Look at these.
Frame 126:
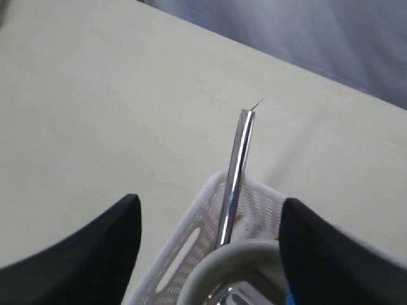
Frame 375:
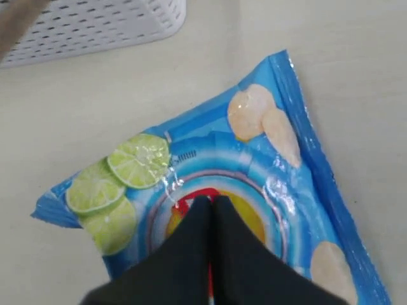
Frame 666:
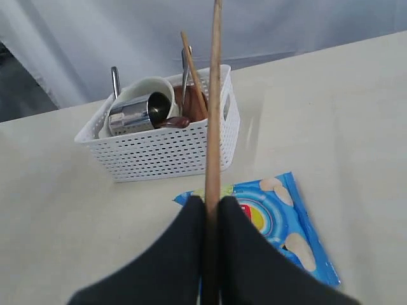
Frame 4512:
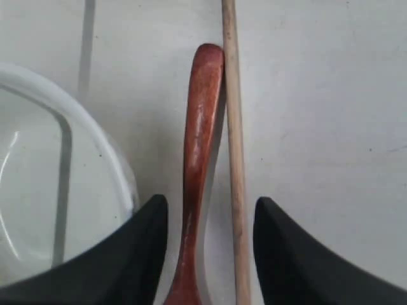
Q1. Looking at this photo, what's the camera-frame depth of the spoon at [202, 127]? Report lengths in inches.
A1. 5.7 inches.

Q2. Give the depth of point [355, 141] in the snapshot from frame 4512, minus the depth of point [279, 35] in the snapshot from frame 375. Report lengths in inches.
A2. -1.3 inches.

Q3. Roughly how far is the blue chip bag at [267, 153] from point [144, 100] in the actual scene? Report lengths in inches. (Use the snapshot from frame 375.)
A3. 3.4 inches.

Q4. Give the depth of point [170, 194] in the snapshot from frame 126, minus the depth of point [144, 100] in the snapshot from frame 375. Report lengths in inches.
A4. 5.4 inches.

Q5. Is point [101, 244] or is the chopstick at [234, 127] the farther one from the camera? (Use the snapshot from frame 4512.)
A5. The chopstick at [234, 127].

